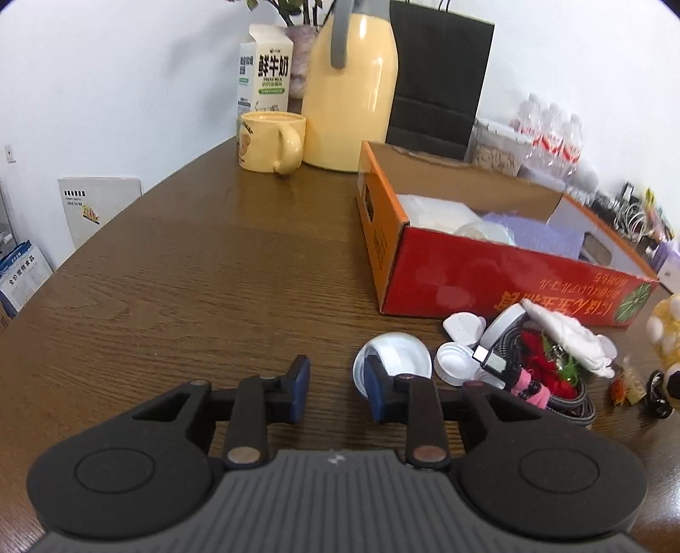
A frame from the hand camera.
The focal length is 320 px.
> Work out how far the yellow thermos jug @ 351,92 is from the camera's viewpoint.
Somewhere near 38.4 centimeters.
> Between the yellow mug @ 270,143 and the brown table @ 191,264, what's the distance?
About 22.7 centimeters, straight-line.
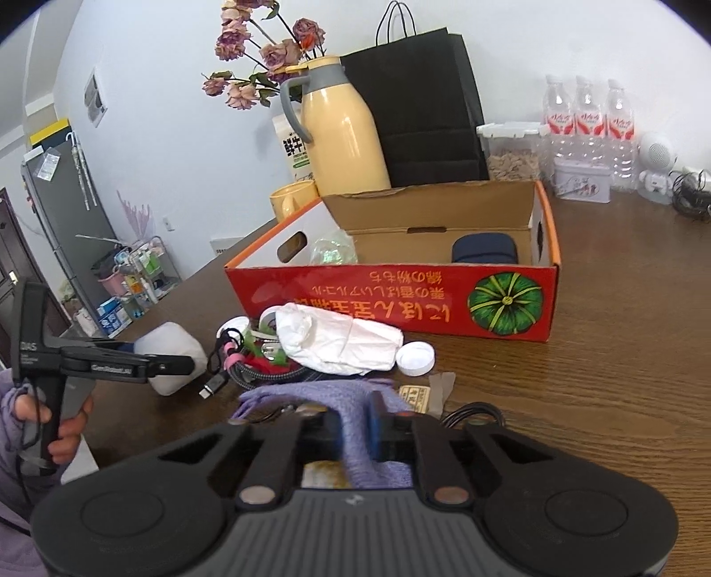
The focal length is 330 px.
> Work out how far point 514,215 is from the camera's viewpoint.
Somewhere near 38.5 centimeters.
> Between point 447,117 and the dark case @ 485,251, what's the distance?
About 36.2 centimeters, straight-line.
